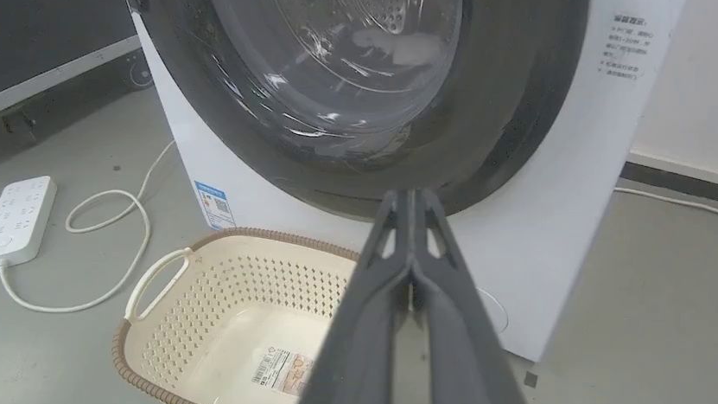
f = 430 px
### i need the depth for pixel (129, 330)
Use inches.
21 inches

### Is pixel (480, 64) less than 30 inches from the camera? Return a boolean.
True

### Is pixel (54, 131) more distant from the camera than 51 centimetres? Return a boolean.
True

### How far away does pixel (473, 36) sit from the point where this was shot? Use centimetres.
31 centimetres

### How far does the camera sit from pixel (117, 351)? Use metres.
0.50 metres

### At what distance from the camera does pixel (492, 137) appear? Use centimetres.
34 centimetres

